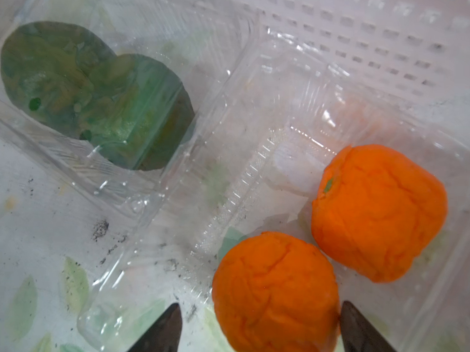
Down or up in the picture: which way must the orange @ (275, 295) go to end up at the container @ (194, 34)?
up

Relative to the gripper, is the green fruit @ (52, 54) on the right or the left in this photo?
left

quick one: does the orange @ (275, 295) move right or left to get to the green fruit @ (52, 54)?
left

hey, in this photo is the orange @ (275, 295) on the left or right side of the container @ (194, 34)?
right

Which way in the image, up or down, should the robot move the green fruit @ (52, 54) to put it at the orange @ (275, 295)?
down

